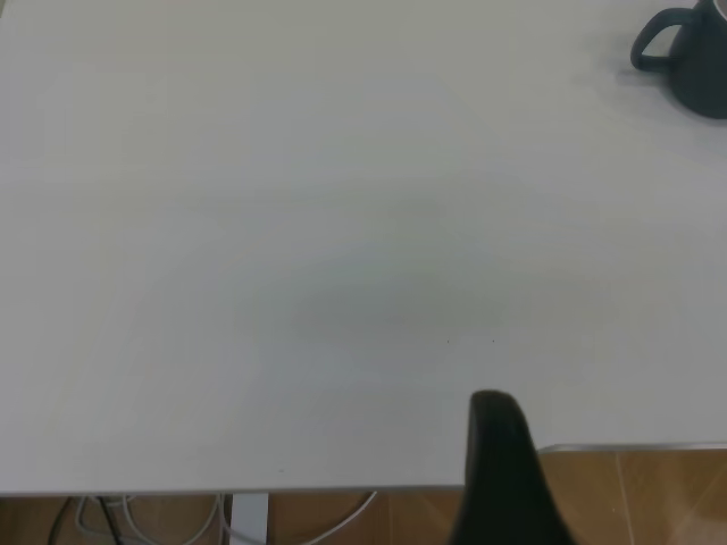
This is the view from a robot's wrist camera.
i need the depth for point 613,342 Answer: I'd say 49.1 centimeters.
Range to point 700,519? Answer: Around 53.0 centimeters.
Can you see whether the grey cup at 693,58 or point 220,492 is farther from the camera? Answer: The grey cup at 693,58 is deeper.
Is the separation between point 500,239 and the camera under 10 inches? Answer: no
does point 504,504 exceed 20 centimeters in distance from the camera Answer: no
